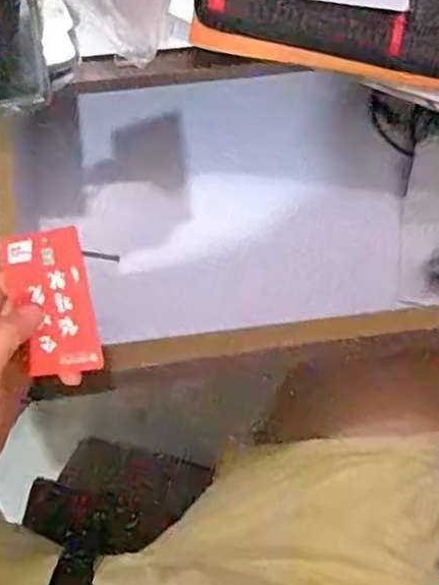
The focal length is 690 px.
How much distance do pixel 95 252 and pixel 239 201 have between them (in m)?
0.130

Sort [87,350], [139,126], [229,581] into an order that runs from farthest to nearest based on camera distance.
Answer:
[139,126]
[229,581]
[87,350]

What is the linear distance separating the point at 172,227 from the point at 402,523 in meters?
0.280

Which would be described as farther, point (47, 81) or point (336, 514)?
point (336, 514)

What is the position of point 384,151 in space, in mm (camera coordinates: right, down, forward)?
(140, -122, 583)

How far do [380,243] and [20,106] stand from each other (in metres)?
0.321

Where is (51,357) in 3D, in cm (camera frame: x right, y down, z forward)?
(-10.1, 3.7, 42.3)

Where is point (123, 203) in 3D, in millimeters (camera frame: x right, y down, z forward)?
(-83, -77, 585)

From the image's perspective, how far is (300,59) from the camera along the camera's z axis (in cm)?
46.2

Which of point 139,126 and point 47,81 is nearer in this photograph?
point 47,81

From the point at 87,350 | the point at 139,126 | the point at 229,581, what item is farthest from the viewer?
the point at 139,126

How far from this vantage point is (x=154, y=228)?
588 millimetres

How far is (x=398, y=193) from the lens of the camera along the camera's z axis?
592 mm

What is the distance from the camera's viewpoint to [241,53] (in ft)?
1.484

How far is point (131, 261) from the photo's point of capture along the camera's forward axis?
58.2 cm

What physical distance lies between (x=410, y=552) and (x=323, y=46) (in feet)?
1.223

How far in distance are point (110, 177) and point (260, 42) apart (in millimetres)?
194

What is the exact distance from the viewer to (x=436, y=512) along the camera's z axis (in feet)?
1.866

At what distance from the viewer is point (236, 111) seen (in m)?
0.577

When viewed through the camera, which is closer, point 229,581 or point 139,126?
point 229,581

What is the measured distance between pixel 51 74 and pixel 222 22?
0.121 metres

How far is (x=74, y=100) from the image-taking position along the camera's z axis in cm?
56.3

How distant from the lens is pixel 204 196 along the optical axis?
590 mm
